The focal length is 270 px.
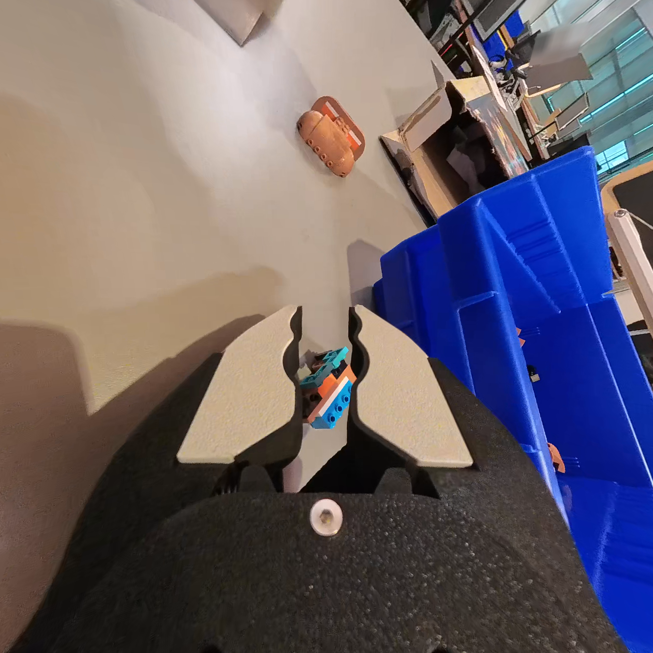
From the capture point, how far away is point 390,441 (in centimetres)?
6.8

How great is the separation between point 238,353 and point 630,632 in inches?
6.84

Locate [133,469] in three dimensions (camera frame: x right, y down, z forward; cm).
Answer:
(-4.2, 3.1, 6.0)

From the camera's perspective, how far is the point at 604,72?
4561 mm

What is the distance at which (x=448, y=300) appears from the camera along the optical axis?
0.554 feet

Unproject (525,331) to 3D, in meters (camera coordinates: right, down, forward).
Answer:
(0.266, 0.007, 0.365)

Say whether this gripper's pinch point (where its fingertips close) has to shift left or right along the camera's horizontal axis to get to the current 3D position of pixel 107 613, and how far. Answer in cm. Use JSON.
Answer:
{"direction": "left", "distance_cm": 3.1}

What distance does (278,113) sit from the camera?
0.769 feet

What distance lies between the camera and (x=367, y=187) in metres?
0.292

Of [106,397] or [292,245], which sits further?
[292,245]

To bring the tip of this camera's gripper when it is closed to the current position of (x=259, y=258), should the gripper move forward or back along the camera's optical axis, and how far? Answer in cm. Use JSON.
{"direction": "forward", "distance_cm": 3.7}

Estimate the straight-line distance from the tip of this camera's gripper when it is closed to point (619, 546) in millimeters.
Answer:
215

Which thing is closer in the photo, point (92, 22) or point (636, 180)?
point (92, 22)

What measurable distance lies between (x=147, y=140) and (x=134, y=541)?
7.54 inches

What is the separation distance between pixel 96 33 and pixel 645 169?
2.143ft

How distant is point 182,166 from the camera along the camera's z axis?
0.165 metres

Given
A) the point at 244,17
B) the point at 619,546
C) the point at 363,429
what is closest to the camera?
the point at 363,429

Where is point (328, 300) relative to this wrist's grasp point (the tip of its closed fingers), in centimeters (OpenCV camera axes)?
(0.2, -1.1, 6.6)

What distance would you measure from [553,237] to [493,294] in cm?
10.4

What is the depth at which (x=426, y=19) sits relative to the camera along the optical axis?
1.867 m

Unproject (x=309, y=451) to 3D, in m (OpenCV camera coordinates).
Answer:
(-0.010, 0.075, 0.165)

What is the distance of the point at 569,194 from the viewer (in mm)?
165

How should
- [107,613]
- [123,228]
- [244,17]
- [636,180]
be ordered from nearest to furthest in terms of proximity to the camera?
[107,613]
[123,228]
[244,17]
[636,180]

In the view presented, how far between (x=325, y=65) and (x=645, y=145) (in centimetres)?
705.5

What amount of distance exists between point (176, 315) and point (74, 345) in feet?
0.132

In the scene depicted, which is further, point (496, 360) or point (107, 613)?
point (496, 360)

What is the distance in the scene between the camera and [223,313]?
15.5 cm
